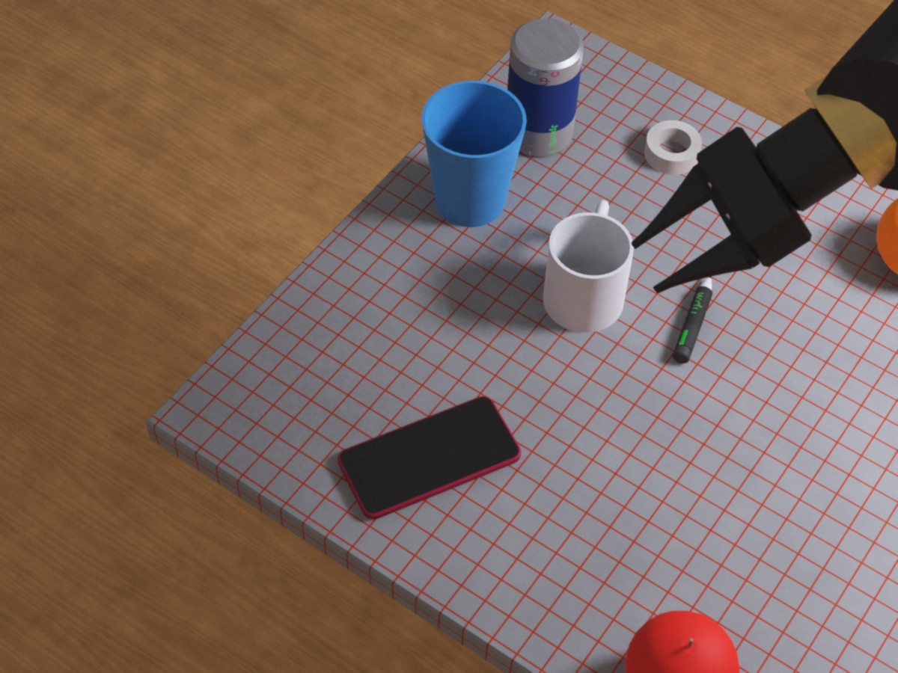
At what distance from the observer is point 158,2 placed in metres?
2.678

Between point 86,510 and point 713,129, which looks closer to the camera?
point 713,129

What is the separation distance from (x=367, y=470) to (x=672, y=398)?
0.883 ft

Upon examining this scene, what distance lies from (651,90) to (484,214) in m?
0.244

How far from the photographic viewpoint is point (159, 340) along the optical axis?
2273 millimetres

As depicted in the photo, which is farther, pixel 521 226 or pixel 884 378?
pixel 521 226

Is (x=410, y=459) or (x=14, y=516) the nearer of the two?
(x=410, y=459)

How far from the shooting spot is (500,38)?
2.644m

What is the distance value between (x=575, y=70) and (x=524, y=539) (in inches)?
17.07

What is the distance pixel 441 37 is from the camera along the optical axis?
264.3cm

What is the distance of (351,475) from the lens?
128.0 cm

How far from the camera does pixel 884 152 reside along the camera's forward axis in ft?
3.329

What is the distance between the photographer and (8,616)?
2019 mm

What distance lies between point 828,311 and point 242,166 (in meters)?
1.282

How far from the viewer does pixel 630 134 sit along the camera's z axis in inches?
59.64

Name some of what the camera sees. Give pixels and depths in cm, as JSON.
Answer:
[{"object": "can", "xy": [546, 82], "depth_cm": 141.0}, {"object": "mug", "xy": [587, 256], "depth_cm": 140.0}]

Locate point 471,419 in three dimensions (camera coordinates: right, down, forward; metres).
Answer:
(0.018, 0.070, 1.314)

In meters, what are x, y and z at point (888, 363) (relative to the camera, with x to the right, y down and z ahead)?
(0.381, 0.023, 1.366)
